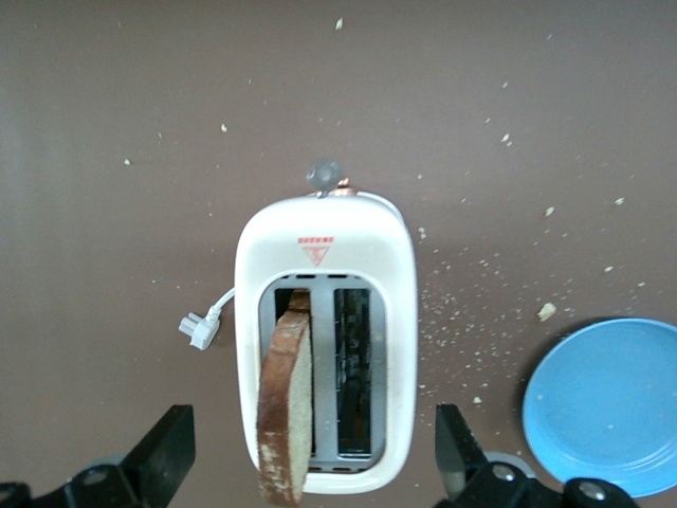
**Question:** How much lateral travel brings the tool tip in line with the blue plate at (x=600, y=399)?
**Answer:** 286 mm right

**Question:** Teleop check — nudging the hand 100 mm forward, would it still be short of the blue plate? (Y/N)
**Answer:** Y

